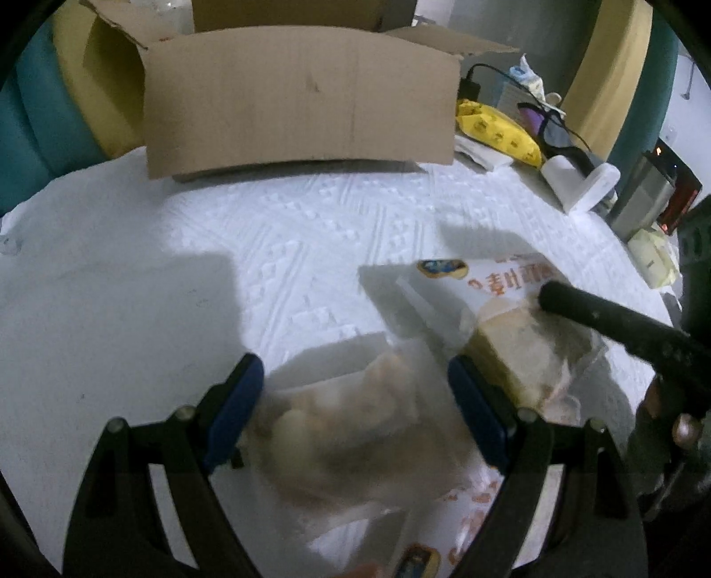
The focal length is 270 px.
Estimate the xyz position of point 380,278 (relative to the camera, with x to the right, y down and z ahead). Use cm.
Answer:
(1.6, -0.6, 16.2)

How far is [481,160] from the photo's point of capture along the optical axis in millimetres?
277

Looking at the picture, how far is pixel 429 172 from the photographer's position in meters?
0.258

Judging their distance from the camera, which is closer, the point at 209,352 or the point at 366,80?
the point at 209,352

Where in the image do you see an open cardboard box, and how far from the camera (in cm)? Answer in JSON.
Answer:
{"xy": [302, 98], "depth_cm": 15.9}

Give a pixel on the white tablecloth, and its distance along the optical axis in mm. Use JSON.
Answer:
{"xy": [133, 289], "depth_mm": 127}

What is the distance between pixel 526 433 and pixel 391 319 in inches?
3.75

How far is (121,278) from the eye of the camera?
0.130 meters

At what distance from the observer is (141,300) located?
0.125 metres

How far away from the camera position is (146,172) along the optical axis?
0.665 ft

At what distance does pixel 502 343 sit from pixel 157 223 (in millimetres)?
230

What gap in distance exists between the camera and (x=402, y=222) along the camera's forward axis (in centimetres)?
19.8

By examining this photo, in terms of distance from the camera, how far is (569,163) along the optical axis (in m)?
0.242

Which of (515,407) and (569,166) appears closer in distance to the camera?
(515,407)

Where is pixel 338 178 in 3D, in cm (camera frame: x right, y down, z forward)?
(-1.4, -9.4, 22.3)

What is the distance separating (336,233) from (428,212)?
83 mm

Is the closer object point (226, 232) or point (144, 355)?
point (144, 355)

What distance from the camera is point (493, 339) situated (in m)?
0.103

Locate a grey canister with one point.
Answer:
[640,196]

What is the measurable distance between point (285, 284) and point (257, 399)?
0.227 ft

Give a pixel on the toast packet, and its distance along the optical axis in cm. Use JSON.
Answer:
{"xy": [525, 351], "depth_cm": 10.0}
